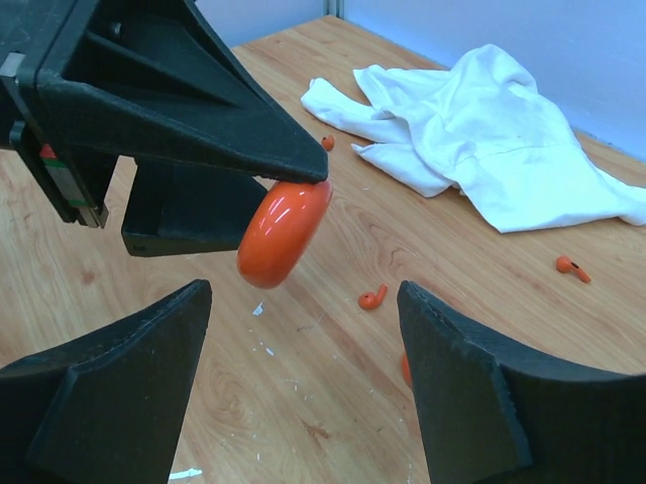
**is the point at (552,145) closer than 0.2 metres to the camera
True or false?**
False

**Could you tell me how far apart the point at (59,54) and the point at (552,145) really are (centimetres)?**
48.8 centimetres

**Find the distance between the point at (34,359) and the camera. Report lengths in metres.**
0.076 metres

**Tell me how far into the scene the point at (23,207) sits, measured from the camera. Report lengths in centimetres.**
44.3 centimetres

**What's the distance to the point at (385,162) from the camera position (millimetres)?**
449 millimetres

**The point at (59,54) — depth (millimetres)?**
102 millimetres

